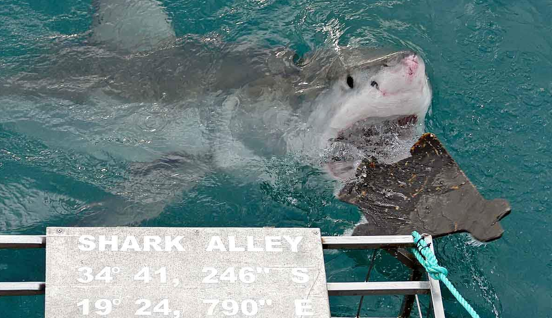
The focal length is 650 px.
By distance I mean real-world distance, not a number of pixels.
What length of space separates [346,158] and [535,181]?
1.73 meters

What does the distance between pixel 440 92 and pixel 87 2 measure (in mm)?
3384

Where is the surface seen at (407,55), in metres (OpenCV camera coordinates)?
(0.87, -0.68, 4.29)

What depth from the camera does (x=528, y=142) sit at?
5596 millimetres

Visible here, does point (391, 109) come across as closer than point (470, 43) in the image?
Yes

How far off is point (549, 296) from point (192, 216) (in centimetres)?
275

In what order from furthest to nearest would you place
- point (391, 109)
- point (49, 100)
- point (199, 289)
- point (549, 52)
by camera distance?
point (549, 52), point (49, 100), point (391, 109), point (199, 289)

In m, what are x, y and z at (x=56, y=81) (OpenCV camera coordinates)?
(-1.83, -0.64, 5.40)

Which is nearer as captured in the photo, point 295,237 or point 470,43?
point 295,237

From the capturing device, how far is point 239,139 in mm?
5023

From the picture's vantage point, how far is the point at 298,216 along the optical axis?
4.84 meters

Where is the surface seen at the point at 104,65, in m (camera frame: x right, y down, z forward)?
(-1.44, -0.78, 5.44)

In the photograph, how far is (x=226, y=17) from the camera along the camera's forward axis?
6.07m

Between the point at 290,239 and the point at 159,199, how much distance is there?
1937 millimetres

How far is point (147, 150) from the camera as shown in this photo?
514 centimetres

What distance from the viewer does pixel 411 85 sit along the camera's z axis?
434cm

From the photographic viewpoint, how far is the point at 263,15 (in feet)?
19.8

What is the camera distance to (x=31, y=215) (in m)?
4.99

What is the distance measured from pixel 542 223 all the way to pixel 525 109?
1142 mm

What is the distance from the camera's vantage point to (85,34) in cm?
578

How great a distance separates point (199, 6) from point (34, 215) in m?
2.56

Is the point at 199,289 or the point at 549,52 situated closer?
the point at 199,289

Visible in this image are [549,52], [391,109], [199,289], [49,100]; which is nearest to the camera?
[199,289]
